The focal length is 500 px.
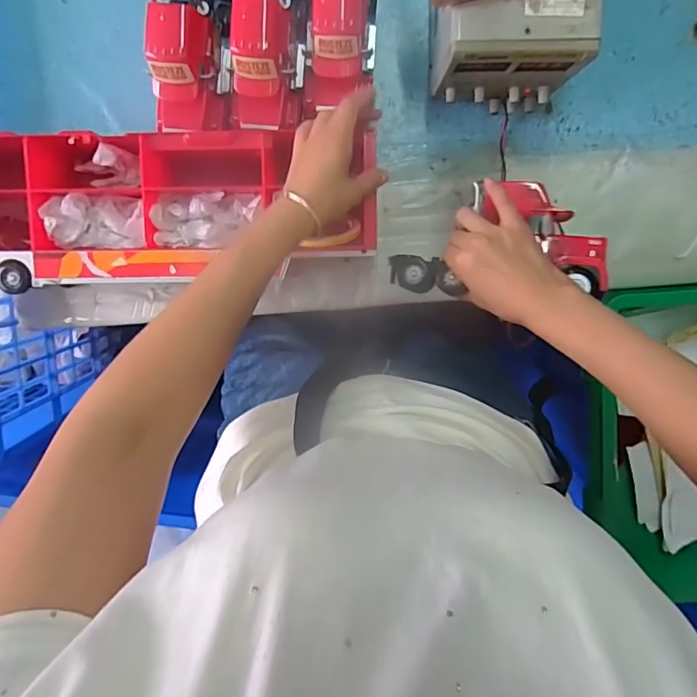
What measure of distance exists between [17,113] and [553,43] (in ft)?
1.92

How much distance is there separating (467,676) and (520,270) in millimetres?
315

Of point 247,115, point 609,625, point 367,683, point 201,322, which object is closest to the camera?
point 367,683

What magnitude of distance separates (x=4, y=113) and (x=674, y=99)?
2.554 ft

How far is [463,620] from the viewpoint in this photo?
195mm

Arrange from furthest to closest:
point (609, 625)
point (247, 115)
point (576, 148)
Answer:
point (576, 148), point (247, 115), point (609, 625)

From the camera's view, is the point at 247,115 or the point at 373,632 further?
the point at 247,115

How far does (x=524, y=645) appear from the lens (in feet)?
0.62

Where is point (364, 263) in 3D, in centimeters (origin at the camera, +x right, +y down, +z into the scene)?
(1.9, -10.4, 59.2)

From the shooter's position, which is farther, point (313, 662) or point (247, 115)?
point (247, 115)

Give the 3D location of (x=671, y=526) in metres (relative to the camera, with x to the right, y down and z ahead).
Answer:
(0.407, 0.220, 0.655)

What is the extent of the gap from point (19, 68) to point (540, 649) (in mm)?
724

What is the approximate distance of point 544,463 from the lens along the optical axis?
1.321 ft

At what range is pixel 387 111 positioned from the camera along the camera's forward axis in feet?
1.83

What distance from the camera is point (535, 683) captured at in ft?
0.59

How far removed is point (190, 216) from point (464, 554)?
17.06 inches

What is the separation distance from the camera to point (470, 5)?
39.5 centimetres

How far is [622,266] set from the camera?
574 millimetres

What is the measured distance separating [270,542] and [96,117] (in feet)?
1.85

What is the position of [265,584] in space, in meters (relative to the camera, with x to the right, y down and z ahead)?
(-0.032, 0.088, 0.200)

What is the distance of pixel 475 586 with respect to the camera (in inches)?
8.10

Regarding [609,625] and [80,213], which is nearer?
[609,625]

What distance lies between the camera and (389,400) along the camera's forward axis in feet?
1.28
